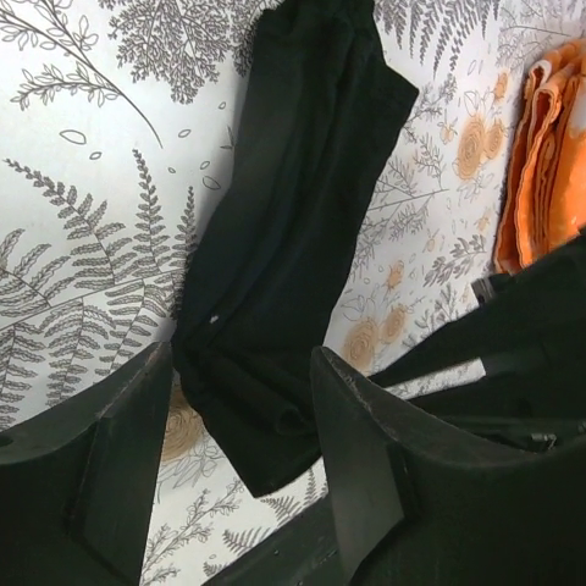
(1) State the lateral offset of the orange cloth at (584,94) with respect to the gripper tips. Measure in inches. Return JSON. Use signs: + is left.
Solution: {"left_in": -10.2}
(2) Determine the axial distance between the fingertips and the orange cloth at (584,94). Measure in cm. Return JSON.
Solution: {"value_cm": 27.0}
